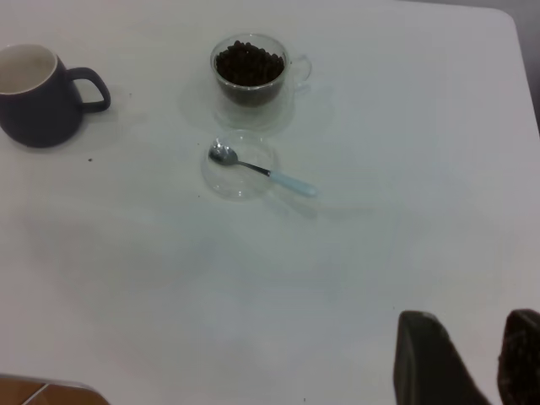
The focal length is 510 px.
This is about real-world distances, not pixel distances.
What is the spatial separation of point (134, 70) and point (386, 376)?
1.537 ft

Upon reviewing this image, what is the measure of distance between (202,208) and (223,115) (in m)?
0.13

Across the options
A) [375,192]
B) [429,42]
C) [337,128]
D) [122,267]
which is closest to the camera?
[122,267]

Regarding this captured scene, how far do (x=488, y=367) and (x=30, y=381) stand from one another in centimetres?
40.2

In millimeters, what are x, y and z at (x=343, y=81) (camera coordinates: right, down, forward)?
(98, -158, 645)

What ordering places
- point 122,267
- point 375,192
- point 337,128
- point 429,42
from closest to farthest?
point 122,267
point 375,192
point 337,128
point 429,42

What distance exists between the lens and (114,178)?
568 mm

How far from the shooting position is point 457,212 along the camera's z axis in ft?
1.78

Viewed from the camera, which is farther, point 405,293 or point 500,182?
point 500,182

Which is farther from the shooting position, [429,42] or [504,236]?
[429,42]

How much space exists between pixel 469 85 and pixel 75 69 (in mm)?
462

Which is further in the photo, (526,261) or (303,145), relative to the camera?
(303,145)

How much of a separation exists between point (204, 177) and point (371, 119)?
21.1 cm

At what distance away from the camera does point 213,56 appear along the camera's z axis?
56.6cm

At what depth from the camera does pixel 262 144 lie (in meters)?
0.59

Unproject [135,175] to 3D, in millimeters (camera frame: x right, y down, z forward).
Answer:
(-144, -36, 570)

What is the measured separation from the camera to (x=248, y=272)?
507 mm

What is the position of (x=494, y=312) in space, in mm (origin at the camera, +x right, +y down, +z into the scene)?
(214, 99, 484)

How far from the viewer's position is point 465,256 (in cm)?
51.6

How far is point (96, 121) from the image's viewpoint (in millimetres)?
611

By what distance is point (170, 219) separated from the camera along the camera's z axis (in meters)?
0.54

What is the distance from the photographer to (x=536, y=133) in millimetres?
600

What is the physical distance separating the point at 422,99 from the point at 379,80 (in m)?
0.06
